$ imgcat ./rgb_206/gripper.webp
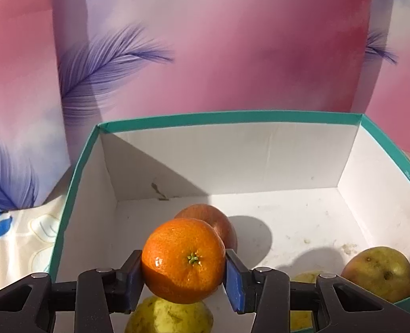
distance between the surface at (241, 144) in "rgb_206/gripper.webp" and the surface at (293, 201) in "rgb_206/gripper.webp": 9.8 cm
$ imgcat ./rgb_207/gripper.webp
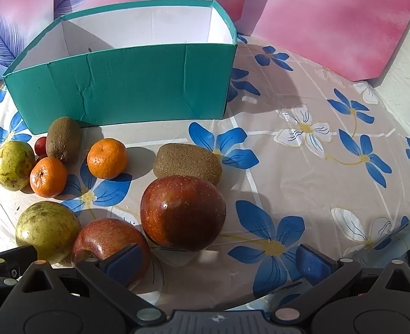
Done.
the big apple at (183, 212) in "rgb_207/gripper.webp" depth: 16.2 cm
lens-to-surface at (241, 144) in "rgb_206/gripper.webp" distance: 30.4 cm
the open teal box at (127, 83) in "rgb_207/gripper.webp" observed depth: 23.4 cm
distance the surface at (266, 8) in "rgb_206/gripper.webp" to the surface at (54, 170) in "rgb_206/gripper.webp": 30.1 cm
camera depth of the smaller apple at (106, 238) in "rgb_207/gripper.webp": 15.4 cm
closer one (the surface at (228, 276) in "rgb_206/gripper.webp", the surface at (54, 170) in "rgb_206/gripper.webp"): the surface at (228, 276) in "rgb_206/gripper.webp"
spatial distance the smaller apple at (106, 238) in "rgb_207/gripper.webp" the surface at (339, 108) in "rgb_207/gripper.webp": 40.4 cm
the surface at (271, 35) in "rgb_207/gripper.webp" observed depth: 46.8 cm
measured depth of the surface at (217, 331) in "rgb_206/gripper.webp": 22.1 cm
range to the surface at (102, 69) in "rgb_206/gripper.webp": 30.0 cm
